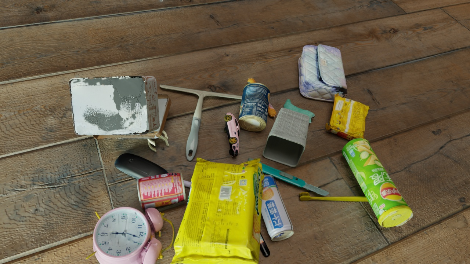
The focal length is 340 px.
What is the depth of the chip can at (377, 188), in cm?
78.5
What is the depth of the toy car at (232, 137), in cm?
84.5
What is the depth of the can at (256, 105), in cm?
88.8
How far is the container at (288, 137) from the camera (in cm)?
84.3
